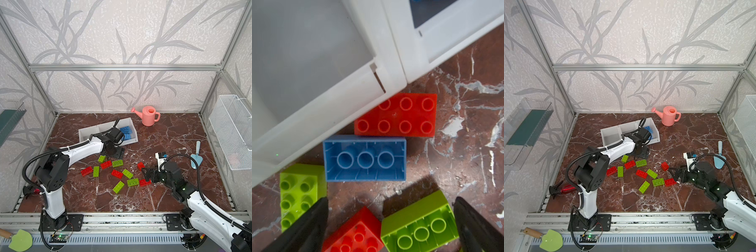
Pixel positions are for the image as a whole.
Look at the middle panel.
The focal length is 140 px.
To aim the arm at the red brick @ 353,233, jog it 3.2 centimeters to the left and 4.8 centimeters down.
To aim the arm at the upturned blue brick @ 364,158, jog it 2.0 centimeters to the left and 1.4 centimeters up.
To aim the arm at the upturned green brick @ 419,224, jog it 2.5 centimeters to the right and 3.8 centimeters down.
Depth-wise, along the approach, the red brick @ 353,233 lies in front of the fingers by 1.0 centimeters.
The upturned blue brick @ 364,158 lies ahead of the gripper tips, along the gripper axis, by 3.1 centimeters.
